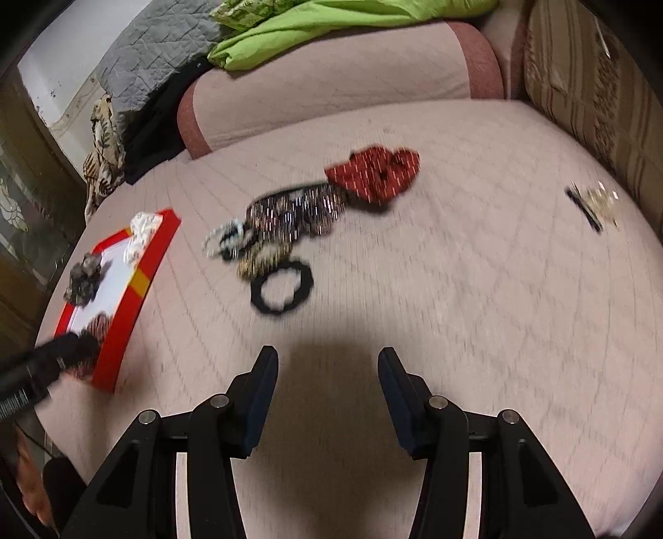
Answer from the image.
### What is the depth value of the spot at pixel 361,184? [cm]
20.5 cm

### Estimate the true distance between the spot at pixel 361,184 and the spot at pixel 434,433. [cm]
19.3 cm

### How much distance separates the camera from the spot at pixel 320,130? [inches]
14.9 in

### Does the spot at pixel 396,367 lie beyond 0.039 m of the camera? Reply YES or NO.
YES

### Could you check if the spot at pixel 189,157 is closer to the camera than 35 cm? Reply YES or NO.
NO

